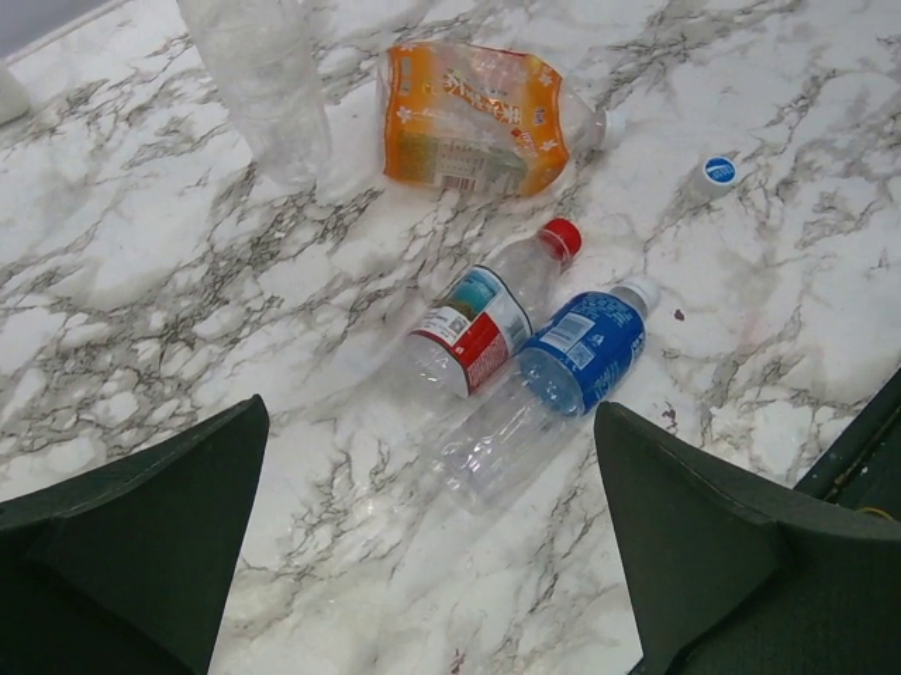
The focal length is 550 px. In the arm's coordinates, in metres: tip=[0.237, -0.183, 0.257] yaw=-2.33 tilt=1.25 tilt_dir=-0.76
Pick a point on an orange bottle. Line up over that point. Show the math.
Orange bottle: pixel (470, 118)
Going straight down, the gripper lands at: (439, 503)
Offset right in the image ≈ 0.020 m
Offset up in the image ≈ 0.268 m
Image right, in the arm's axes = (cos(yaw), sin(yaw)) = (cos(-2.33), sin(-2.33)) = (-0.688, -0.725)
Image up, in the arm's axes = (-sin(yaw), cos(yaw)) = (0.725, -0.688)
Move = offset right × image right + offset up × image up = 0.020 × (-0.688, -0.725) + 0.268 × (0.725, -0.688) = (0.181, -0.199) m
Goal = tip + move = (0.237, -0.183) + (0.181, -0.199) = (0.418, -0.382) m
Distance to move = √(0.181² + (-0.199)²) = 0.269 m
Lined up already (within 0.02 m)? 0.269 ≥ 0.02, so no
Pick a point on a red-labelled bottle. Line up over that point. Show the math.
Red-labelled bottle: pixel (470, 332)
Going straight down, the gripper lands at: (439, 503)
Offset right in the image ≈ 0.020 m
Offset up in the image ≈ 0.101 m
Image right, in the arm's axes = (cos(yaw), sin(yaw)) = (cos(-2.33), sin(-2.33)) = (-0.688, -0.725)
Image up, in the arm's axes = (-sin(yaw), cos(yaw)) = (0.725, -0.688)
Move = offset right × image right + offset up × image up = 0.020 × (-0.688, -0.725) + 0.101 × (0.725, -0.688) = (0.059, -0.084) m
Goal = tip + move = (0.237, -0.183) + (0.059, -0.084) = (0.296, -0.267) m
Distance to move = √(0.059² + (-0.084)²) = 0.103 m
Lined up already (within 0.02 m)? 0.103 ≥ 0.02, so no
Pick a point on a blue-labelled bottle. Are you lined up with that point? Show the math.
Blue-labelled bottle: pixel (582, 353)
Going straight down, the gripper lands at: (439, 503)
Offset right in the image ≈ 0.089 m
Offset up in the image ≈ 0.085 m
Image right, in the arm's axes = (cos(yaw), sin(yaw)) = (cos(-2.33), sin(-2.33)) = (-0.688, -0.725)
Image up, in the arm's axes = (-sin(yaw), cos(yaw)) = (0.725, -0.688)
Move = offset right × image right + offset up × image up = 0.089 × (-0.688, -0.725) + 0.085 × (0.725, -0.688) = (0.000, -0.123) m
Goal = tip + move = (0.237, -0.183) + (0.000, -0.123) = (0.237, -0.306) m
Distance to move = √(0.000² + (-0.123)²) = 0.123 m
Lined up (within 0.02 m)? 0.123 ≥ 0.02, so no
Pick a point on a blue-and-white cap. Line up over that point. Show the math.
Blue-and-white cap: pixel (718, 172)
Going straight down, the gripper lands at: (439, 503)
Offset right in the image ≈ 0.228 m
Offset up in the image ≈ 0.263 m
Image right, in the arm's axes = (cos(yaw), sin(yaw)) = (cos(-2.33), sin(-2.33)) = (-0.688, -0.725)
Image up, in the arm's axes = (-sin(yaw), cos(yaw)) = (0.725, -0.688)
Move = offset right × image right + offset up × image up = 0.228 × (-0.688, -0.725) + 0.263 × (0.725, -0.688) = (0.034, -0.346) m
Goal = tip + move = (0.237, -0.183) + (0.034, -0.346) = (0.271, -0.529) m
Distance to move = √(0.034² + (-0.346)²) = 0.348 m
Lined up already (within 0.02 m)? 0.348 ≥ 0.02, so no
